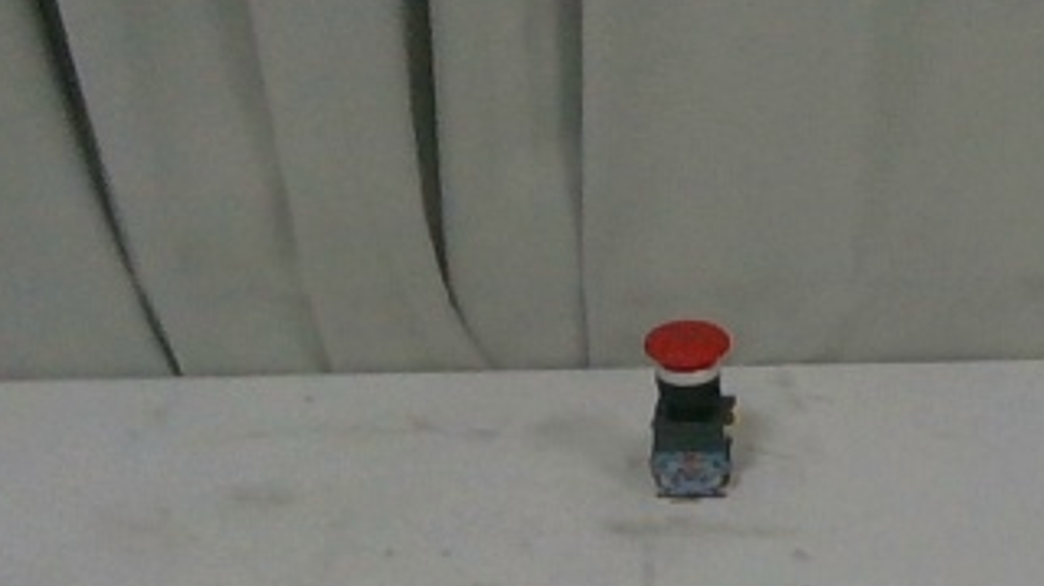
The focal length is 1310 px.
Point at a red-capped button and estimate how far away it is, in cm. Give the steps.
Location: (679, 345)
Edge pixels: (646, 347), (728, 347)
Span in the image = 728 − 646 = 82 px
Physical span ≈ 3.6 cm
Distance = focal length × physical span / span in the image = 1310 × 3.6 / 82 = 57.5 cm
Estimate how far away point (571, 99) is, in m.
0.618
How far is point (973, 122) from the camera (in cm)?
62.2
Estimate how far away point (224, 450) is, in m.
0.662
